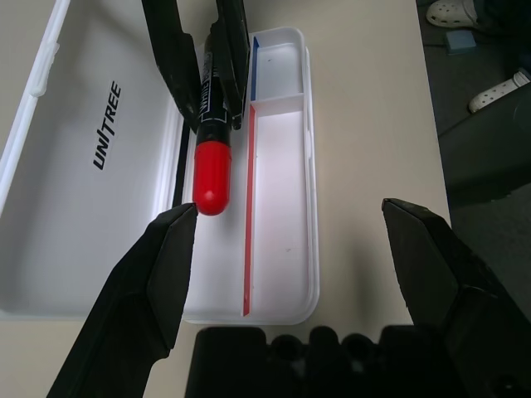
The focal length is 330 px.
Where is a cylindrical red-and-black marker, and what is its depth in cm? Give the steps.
Location: (212, 145)
Endpoints: (198, 125), (229, 126)
Apparent span = sqrt((229 - 198)**2 + (126 - 125)**2) = 31 px
Physical span ~ 1.6 cm
Distance = focal length * physical span / apparent span = 330 * 1.6 / 31 = 17.0 cm
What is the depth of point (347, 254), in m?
0.178
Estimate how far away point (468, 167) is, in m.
0.359
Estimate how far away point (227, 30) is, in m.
0.155
